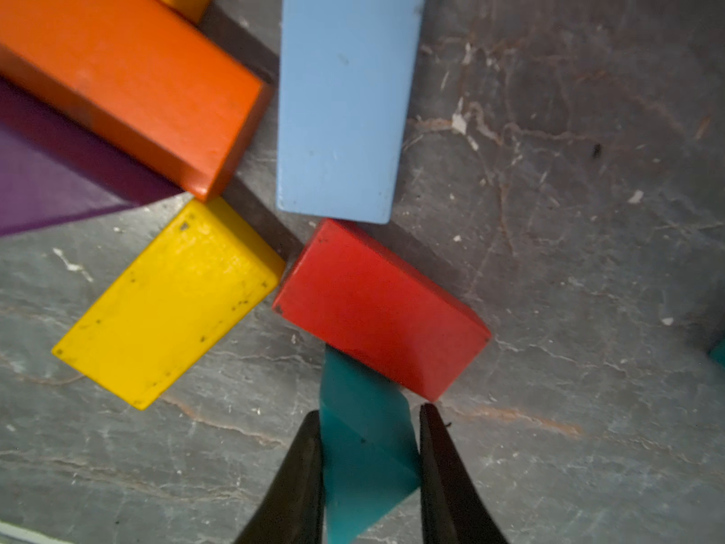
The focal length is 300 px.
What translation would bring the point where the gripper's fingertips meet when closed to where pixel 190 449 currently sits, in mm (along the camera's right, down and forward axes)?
(-68, 15, 23)

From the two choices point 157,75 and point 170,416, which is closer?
point 157,75

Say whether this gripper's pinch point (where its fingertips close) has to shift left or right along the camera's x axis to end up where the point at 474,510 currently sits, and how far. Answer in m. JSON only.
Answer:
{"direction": "right", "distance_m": 0.020}

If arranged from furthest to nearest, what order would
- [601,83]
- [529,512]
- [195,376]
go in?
[529,512] → [195,376] → [601,83]

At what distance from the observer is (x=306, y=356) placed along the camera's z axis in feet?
0.354

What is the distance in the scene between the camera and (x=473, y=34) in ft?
0.250

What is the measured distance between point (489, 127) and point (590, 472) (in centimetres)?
15.7

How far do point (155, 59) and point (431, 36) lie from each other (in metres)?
0.063

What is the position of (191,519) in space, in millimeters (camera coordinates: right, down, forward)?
(-72, 98, 133)

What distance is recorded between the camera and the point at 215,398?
0.365ft

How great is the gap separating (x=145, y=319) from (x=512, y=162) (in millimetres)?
111

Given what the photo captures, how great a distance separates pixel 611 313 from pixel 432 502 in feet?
0.306

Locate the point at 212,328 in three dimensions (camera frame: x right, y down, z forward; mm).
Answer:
(-42, 15, 86)

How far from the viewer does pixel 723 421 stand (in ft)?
0.457

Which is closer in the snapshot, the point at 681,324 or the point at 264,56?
the point at 264,56

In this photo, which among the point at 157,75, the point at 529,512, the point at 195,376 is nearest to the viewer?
the point at 157,75

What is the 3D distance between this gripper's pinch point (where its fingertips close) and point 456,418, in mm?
46

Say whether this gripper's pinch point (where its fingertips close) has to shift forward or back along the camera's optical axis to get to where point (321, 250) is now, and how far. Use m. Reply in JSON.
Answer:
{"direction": "back", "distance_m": 0.018}

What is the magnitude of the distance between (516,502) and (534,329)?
0.301ft

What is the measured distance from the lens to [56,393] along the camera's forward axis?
0.348 ft

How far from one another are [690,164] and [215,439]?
0.185 meters

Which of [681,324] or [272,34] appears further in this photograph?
[681,324]

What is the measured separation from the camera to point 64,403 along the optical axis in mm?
108

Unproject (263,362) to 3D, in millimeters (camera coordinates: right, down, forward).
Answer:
(-35, 29, 108)

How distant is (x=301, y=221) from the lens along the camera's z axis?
0.298ft

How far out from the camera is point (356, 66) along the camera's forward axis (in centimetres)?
6.4

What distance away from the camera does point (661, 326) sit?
0.116 m
